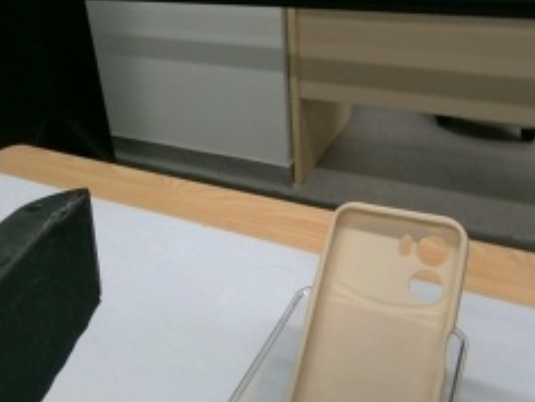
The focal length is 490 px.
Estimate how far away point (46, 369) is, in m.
0.076
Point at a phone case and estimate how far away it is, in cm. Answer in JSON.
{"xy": [384, 303], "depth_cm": 28.2}
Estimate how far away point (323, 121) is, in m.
1.836
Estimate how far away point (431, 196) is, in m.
1.647
